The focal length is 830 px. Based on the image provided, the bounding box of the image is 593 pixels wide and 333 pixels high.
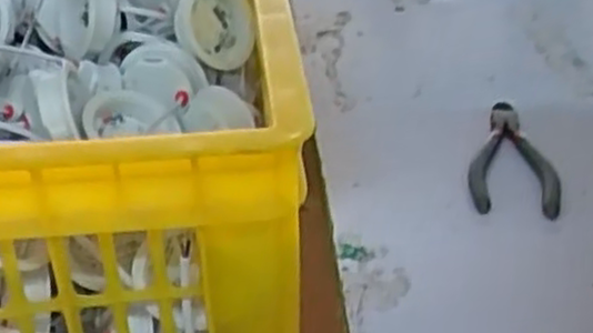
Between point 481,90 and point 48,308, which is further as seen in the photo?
point 481,90

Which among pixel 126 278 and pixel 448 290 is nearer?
pixel 448 290

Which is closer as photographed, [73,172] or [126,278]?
[73,172]

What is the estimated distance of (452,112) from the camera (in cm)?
57.2

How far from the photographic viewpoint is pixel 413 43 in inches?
26.26

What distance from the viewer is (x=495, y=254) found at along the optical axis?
0.444 m

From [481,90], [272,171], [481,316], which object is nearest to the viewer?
[481,316]

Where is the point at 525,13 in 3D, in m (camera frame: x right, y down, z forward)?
(0.194, -0.129, 0.706)

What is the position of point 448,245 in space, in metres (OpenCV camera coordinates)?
(0.082, 0.043, 0.448)

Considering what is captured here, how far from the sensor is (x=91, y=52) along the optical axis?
2.153 ft

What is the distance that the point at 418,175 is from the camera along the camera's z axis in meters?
0.506

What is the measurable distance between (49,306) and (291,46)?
0.214 meters

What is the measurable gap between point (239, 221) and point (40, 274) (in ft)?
0.498

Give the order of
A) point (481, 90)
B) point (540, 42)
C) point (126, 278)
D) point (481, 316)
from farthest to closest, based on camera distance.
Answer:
point (540, 42), point (481, 90), point (126, 278), point (481, 316)

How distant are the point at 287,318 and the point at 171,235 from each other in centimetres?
8.6

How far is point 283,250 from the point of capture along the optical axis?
47.7cm

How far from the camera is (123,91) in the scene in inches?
24.64

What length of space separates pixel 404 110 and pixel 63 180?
9.84 inches

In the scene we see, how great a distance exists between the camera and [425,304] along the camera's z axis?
1.352 ft

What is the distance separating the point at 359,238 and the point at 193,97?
0.766 ft

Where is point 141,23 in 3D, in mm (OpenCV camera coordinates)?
(-131, -121, 700)

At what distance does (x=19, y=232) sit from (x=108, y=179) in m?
0.056

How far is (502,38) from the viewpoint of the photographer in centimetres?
66.3
